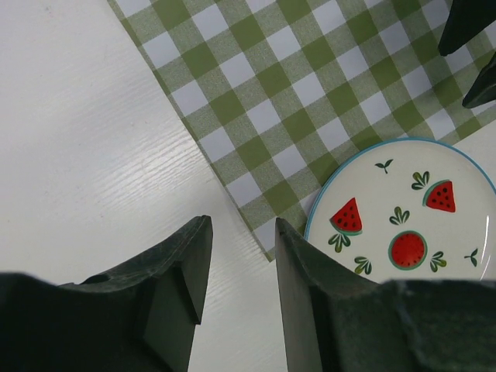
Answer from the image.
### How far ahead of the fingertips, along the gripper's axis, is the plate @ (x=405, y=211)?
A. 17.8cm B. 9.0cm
B

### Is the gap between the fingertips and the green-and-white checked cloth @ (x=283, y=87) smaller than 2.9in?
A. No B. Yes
A

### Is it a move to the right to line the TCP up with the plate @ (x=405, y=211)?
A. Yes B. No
A

